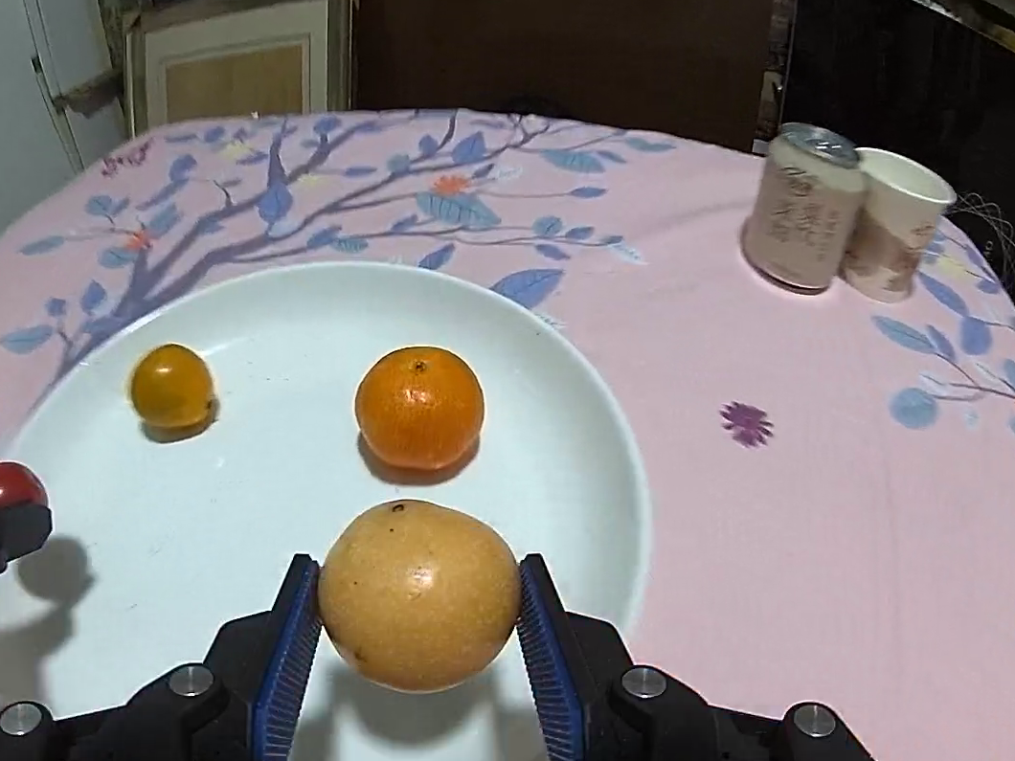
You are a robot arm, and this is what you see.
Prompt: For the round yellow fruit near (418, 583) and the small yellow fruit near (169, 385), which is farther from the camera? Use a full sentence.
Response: Of the pair the round yellow fruit near (418, 583) and the small yellow fruit near (169, 385), the one farther out is the small yellow fruit.

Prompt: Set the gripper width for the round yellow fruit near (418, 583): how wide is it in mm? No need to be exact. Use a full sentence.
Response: Measured across, the round yellow fruit near (418, 583) comes to 39mm.

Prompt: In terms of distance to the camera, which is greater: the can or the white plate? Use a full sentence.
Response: Ranking the can and the white plate by depth, the farther comes out as the can.

